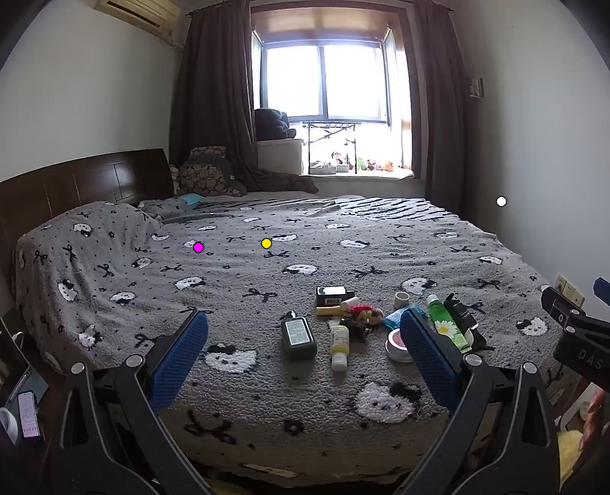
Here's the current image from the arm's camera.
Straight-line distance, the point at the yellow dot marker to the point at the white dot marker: 1749mm.
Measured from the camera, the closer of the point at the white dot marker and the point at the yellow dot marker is the point at the yellow dot marker.
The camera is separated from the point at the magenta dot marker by 825mm.
